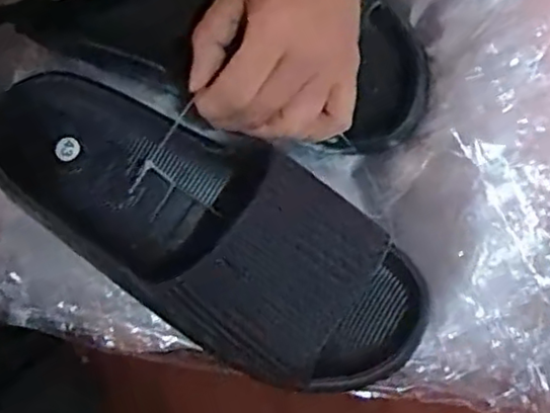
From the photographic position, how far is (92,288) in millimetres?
400

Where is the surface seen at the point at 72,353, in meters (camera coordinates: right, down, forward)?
(-0.127, 0.093, 0.426)

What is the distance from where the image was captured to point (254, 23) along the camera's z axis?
1.109 ft

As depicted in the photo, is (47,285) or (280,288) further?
(47,285)

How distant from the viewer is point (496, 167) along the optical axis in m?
0.394

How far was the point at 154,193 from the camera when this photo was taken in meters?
0.389

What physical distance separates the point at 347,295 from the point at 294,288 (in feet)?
0.098

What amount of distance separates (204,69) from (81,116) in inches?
3.38

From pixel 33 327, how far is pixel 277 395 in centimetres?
15.4

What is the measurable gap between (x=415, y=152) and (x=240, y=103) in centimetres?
12.8

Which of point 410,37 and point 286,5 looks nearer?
point 286,5

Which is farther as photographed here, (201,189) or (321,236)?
(201,189)

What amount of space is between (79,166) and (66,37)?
8.3 cm

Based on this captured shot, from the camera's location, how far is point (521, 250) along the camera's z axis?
37.9 cm

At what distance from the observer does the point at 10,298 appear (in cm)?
39.9

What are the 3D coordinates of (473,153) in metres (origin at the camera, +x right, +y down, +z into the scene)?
(0.117, -0.031, 0.399)

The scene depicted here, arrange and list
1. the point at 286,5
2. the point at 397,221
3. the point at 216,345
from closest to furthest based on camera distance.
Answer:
1. the point at 286,5
2. the point at 216,345
3. the point at 397,221

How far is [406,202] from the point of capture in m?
0.414

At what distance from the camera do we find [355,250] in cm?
36.0

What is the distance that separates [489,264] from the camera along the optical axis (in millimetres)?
387

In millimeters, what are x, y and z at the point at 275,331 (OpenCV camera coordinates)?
(0, 65, 354)

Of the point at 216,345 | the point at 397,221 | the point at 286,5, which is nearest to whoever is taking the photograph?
the point at 286,5

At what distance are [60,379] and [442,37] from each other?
12.46 inches
